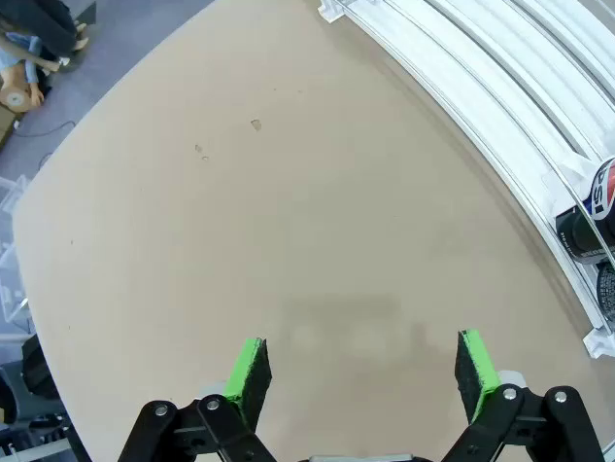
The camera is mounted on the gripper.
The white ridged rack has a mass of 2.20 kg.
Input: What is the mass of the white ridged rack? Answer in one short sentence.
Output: The white ridged rack has a mass of 2.20 kg.
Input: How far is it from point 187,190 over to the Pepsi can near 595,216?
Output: distance from point 187,190 to the Pepsi can near 595,216 is roughly 30.6 cm
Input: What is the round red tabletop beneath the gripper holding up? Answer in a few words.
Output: The tabletop is beige, not red.
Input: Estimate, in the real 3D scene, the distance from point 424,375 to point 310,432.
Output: The actual distance between point 424,375 and point 310,432 is close to 9.6 cm.
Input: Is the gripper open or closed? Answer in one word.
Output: Open
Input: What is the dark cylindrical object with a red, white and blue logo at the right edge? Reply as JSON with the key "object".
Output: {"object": "can"}
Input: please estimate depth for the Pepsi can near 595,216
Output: The camera sees the Pepsi can near 595,216 at a depth of 14.6 cm.
